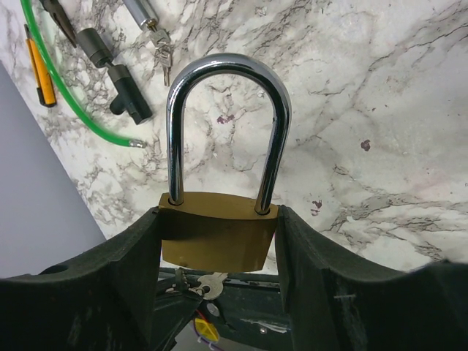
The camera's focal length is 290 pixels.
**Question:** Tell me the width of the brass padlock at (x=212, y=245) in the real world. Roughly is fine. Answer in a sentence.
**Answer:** The width across the brass padlock at (x=212, y=245) works out to 0.05 metres.

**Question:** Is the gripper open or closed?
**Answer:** Closed around an object

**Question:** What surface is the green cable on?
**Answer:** The green cable is on a white marble-patterned surface.

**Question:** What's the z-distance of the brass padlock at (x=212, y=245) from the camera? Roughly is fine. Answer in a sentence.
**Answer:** The brass padlock at (x=212, y=245) appears at a camera distance of 0.14 metres.

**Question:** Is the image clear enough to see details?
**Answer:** Yes, the image is fairly sharp, with the marble veins and metal reflections clearly visible.

